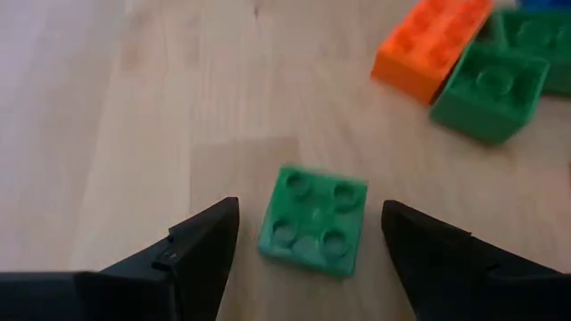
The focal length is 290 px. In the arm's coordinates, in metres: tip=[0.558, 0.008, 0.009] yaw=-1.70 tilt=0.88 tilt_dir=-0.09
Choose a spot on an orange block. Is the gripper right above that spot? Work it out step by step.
Orange block: pixel (431, 45)
Spot straight below the gripper: (314, 213)
Error right in the image ≈ 0.054 m
Error up in the image ≈ 0.070 m
Image right, in the arm's axes = (cos(yaw), sin(yaw)) = (cos(-1.70), sin(-1.70)) = (-0.129, -0.992)
Image up, in the arm's axes = (-sin(yaw), cos(yaw)) = (0.992, -0.129)
Move = error right × image right + error up × image up = 0.054 × (-0.129, -0.992) + 0.070 × (0.992, -0.129) = (0.062, -0.063) m
Target = tip + move = (0.558, 0.008) + (0.062, -0.063) = (0.620, -0.055) m
Length of the move = √(0.062² + (-0.063)²) = 0.088 m
Lined up (within 0.02 m)? 0.088 ≥ 0.02, so no
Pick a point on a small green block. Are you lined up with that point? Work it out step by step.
Small green block: pixel (313, 221)
Spot straight below the gripper: (314, 213)
Error right in the image ≈ 0.000 m
Error up in the image ≈ -0.005 m
Image right, in the arm's axes = (cos(yaw), sin(yaw)) = (cos(-1.70), sin(-1.70)) = (-0.129, -0.992)
Image up, in the arm's axes = (-sin(yaw), cos(yaw)) = (0.992, -0.129)
Move = error right × image right + error up × image up = 0.000 × (-0.129, -0.992) + (-0.005) × (0.992, -0.129) = (-0.005, 0.001) m
Target = tip + move = (0.558, 0.008) + (-0.005, 0.001) = (0.553, 0.009) m
Length of the move = √((-0.005)² + 0.001²) = 0.005 m
Lined up (within 0.02 m)? 0.005 < 0.02, so yes
